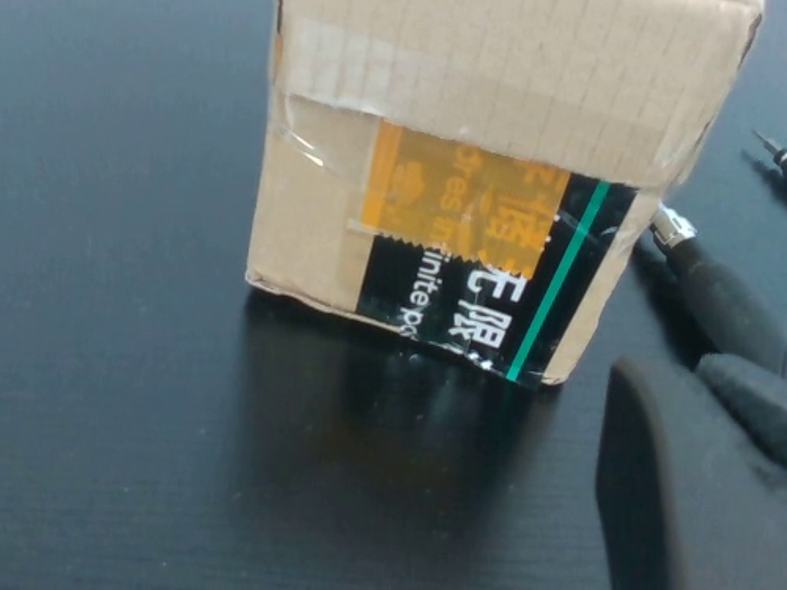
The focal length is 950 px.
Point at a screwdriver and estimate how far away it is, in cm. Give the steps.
Location: (727, 298)
Endpoints: (704, 336), (753, 293)
Span in pixels = √((753 − 704)² + (336 − 293)²) = 65 px
Physical span ≈ 2.0 cm
Distance = focal length × physical span / span in pixels = 950 × 2.0 / 65 = 29.2 cm
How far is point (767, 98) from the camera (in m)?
0.428
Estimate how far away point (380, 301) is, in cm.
28.8
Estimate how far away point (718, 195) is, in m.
0.369
